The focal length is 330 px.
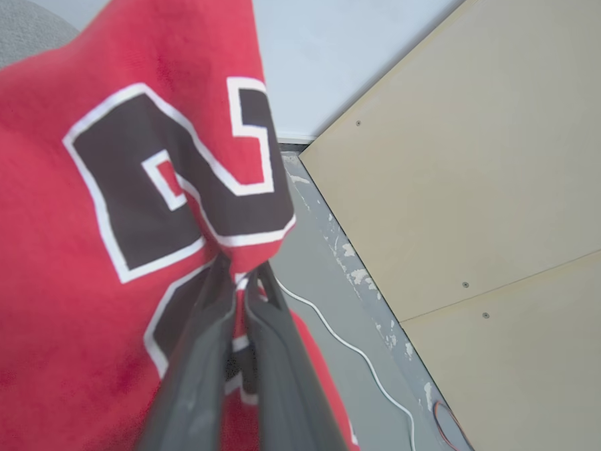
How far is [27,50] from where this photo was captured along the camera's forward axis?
20.1 centimetres

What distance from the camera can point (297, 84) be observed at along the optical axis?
72.2 cm

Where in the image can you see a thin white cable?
[376,378]

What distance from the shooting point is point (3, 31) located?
0.196 m

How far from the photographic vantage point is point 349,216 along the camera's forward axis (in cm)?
97.4

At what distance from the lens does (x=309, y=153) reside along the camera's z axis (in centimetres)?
101.8
